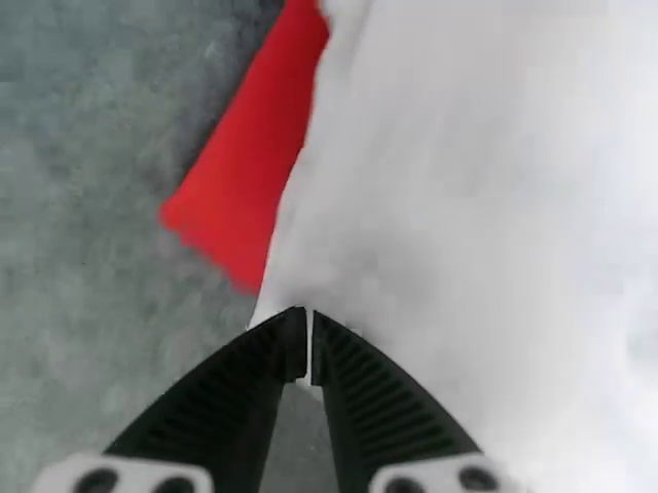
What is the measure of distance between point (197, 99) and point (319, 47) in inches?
1.79

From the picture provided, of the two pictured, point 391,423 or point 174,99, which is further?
point 174,99

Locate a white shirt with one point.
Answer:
(494,205)

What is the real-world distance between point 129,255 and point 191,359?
0.051m

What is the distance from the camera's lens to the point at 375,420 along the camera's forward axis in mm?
91

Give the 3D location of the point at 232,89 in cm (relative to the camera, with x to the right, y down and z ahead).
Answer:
(-3.2, -4.7, 14.0)

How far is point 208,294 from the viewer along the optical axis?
175 millimetres

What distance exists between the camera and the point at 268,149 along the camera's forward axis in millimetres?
126

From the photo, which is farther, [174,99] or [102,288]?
[102,288]

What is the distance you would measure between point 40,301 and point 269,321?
0.369 feet

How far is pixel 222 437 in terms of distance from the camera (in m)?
0.085

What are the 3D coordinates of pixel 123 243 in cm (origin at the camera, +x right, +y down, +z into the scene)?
(-7.7, -0.1, 16.6)

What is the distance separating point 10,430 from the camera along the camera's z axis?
214 mm

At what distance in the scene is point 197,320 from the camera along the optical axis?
0.181 meters

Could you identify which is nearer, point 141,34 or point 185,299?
point 141,34

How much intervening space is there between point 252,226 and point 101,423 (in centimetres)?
13.8

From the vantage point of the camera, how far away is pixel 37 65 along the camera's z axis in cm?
13.9

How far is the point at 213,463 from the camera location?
3.14 inches
